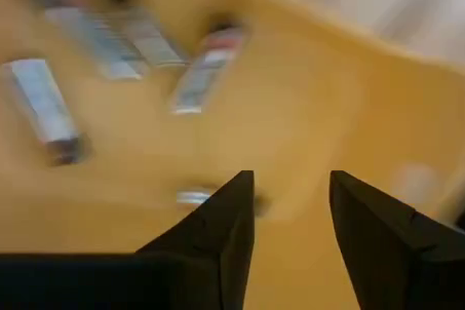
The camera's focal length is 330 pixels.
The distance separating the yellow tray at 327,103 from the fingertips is 10.4 centimetres.
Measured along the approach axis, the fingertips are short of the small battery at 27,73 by 4.3 centimetres.
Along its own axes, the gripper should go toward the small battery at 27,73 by 11.0 centimetres to the left and 3.0 centimetres up.
